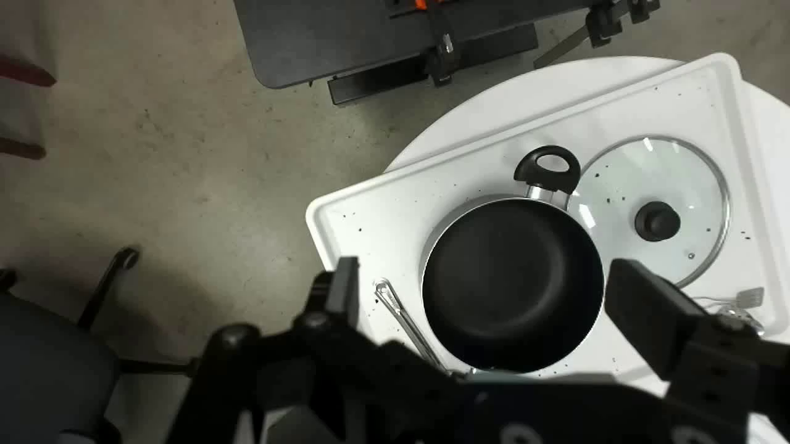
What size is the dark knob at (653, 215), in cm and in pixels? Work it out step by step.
True size ≈ 5.8 cm
Opposite edges: (647, 203), (665, 238)
Size in pixels = sqrt((665 - 647)^2 + (238 - 203)^2) = 39 px
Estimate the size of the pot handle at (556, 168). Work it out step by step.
True size ≈ 7.9 cm
Opposite edges: (521, 159), (580, 175)
Size in pixels = sqrt((580 - 521)^2 + (175 - 159)^2) = 61 px
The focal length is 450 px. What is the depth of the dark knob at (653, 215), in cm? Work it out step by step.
Distance = focal length * true size / size in pixels = 450 * 5.8 / 39 = 66.9 cm
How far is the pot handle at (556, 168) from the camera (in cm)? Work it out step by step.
Distance = focal length * true size / size in pixels = 450 * 7.9 / 61 = 58.3 cm
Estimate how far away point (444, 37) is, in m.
0.545
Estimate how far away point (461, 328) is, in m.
0.721
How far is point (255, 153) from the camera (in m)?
1.490
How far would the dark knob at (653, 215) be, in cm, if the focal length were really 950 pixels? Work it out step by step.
Distance = focal length * true size / size in pixels = 950 * 5.8 / 39 = 141.3 cm
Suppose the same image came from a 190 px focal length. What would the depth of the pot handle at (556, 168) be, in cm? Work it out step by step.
Distance = focal length * true size / size in pixels = 190 * 7.9 / 61 = 24.6 cm
